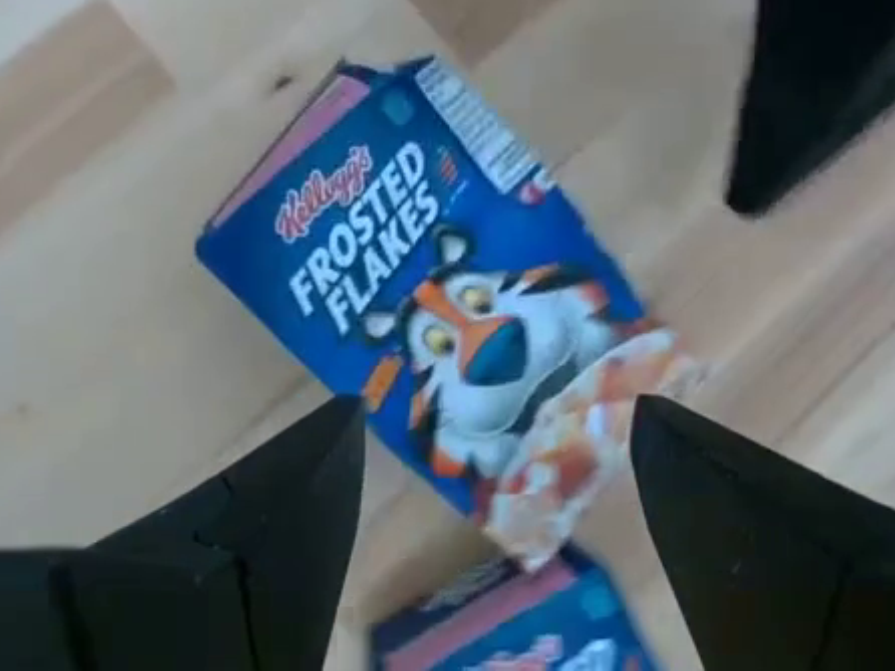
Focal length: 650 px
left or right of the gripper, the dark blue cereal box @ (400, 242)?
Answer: Left.
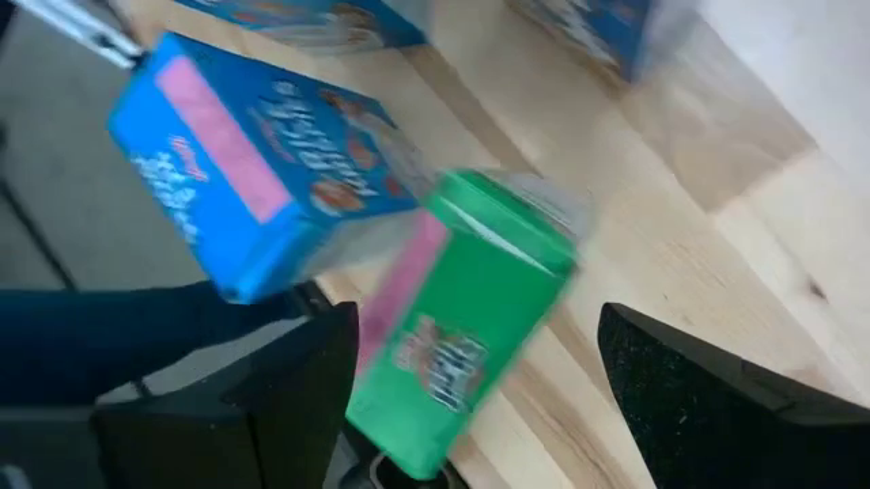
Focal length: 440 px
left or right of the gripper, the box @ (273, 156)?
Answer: Left.
